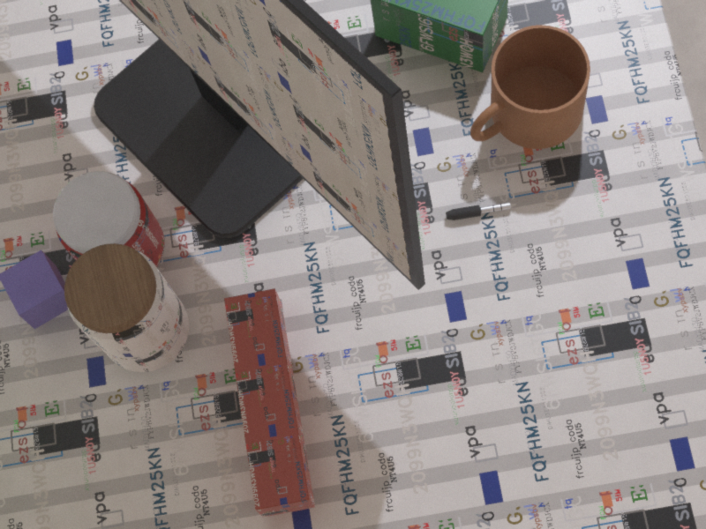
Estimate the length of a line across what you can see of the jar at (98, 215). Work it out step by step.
Real span ~ 10.0 cm
Edge pixels: (53, 212), (157, 221)
Span in pixels = sqrt((157 - 53)**2 + (221 - 212)**2) = 104 px
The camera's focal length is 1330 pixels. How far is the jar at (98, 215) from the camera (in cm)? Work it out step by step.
Distance from the camera = focal length * real span / span in pixels = 1330 * 10.0 / 104 = 127.9 cm
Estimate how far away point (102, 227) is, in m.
1.203
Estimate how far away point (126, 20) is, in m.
1.391
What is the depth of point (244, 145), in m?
1.322
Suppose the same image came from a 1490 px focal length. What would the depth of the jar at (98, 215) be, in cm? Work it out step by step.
Distance from the camera = focal length * real span / span in pixels = 1490 * 10.0 / 104 = 143.3 cm
